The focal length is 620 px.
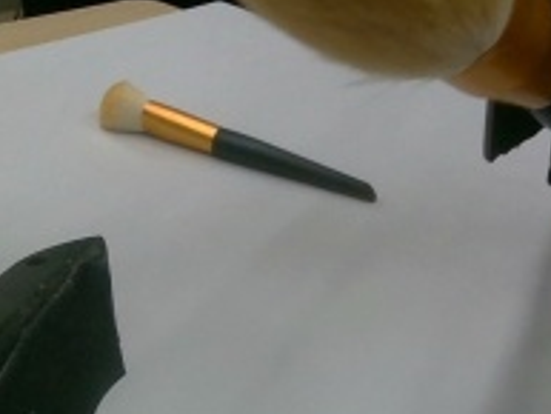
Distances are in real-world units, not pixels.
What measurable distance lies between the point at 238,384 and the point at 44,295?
0.162 metres

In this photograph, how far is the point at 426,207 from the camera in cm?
35.7

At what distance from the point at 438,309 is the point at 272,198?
11.1cm

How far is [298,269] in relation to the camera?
11.52 inches

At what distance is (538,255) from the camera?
32.8 cm

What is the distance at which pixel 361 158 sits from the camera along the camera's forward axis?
1.299 ft

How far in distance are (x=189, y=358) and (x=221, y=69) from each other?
30.0cm

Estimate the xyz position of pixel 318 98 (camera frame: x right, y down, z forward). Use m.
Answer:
(0.033, -0.082, 0.470)

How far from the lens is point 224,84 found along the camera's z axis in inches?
18.31

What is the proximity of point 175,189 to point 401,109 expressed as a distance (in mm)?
210

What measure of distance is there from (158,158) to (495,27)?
0.946 feet

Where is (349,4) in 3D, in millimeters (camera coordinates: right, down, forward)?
(9, -25, 78)

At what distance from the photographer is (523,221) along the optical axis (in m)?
0.356

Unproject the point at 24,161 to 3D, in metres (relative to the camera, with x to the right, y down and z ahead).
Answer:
(-0.133, -0.024, 0.342)

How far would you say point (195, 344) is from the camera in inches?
9.65

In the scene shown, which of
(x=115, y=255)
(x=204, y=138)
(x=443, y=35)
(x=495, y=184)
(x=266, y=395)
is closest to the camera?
(x=443, y=35)

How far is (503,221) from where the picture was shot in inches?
13.91

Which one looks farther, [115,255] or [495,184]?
[495,184]

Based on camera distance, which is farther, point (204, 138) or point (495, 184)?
point (495, 184)

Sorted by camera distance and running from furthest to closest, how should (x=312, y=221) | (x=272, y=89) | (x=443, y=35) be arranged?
(x=272, y=89) → (x=312, y=221) → (x=443, y=35)

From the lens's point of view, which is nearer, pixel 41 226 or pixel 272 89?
pixel 41 226

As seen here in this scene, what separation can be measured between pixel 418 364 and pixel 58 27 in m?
0.470

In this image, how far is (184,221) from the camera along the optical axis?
12.33 inches
